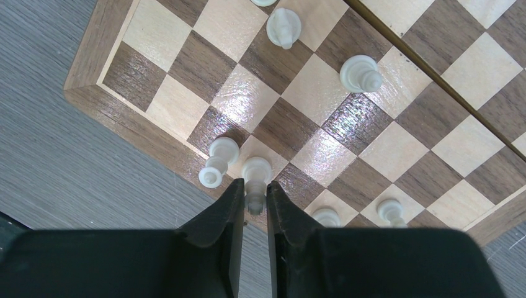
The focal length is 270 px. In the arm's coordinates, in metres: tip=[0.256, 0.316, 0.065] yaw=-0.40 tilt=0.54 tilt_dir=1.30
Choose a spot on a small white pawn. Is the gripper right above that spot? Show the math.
Small white pawn: at (223, 151)
Spot straight below the gripper: (256, 172)
Gap right in the picture ≈ -0.020 m
Gap up in the picture ≈ 0.013 m
Picture right, in the arm's axes = (cos(yaw), sin(yaw)) = (cos(-0.40), sin(-0.40)) = (0.921, -0.389)
Picture up, in the arm's axes = (-sin(yaw), cos(yaw)) = (0.389, 0.921)
Move = gap right * picture right + gap up * picture up = -0.020 * (0.921, -0.389) + 0.013 * (0.389, 0.921) = (-0.013, 0.020) m
Goal = tip + move = (0.256, 0.316) + (-0.013, 0.020) = (0.243, 0.336) m
Length of the move = sqrt((-0.013)^2 + 0.020^2) = 0.024 m
Lined up (within 0.02 m)? 0.024 >= 0.02, so no
